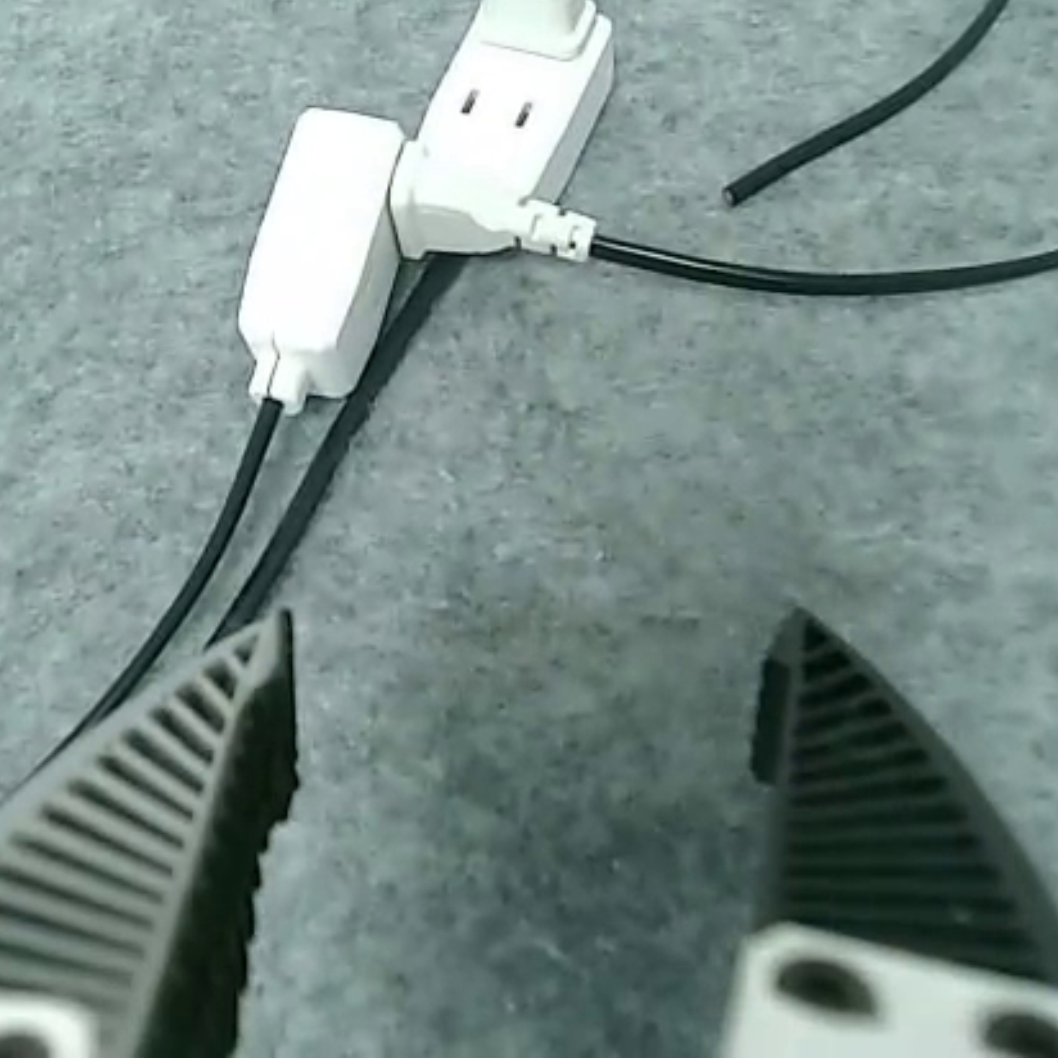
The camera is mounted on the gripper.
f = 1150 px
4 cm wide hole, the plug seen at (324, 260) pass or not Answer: yes
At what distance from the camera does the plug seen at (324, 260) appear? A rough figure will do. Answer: 21 cm
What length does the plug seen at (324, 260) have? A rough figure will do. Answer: 6 cm
